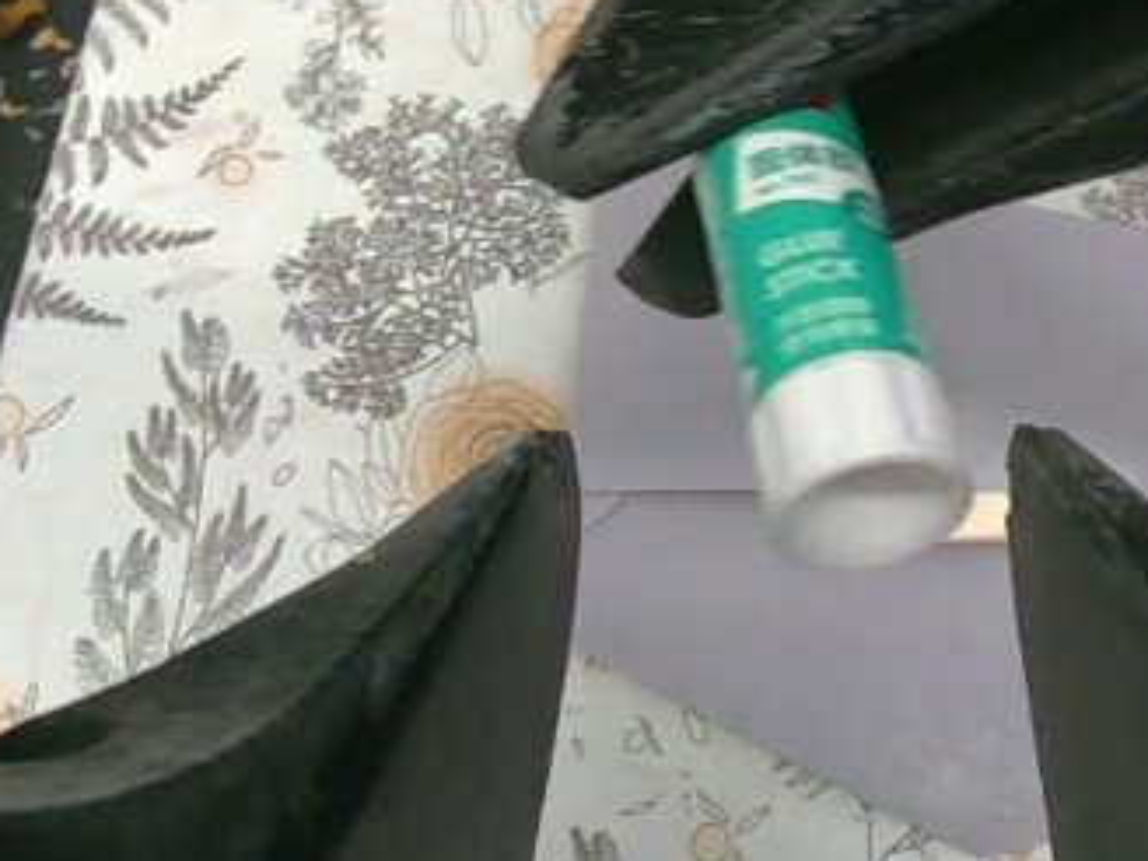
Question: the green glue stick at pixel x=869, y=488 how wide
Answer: Maybe 17 mm.

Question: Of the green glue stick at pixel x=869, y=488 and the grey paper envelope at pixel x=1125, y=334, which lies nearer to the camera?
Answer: The green glue stick is closer.

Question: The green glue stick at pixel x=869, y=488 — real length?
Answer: Somewhere around 49 mm.

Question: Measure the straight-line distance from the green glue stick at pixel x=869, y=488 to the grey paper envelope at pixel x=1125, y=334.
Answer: I'd say 287 mm.

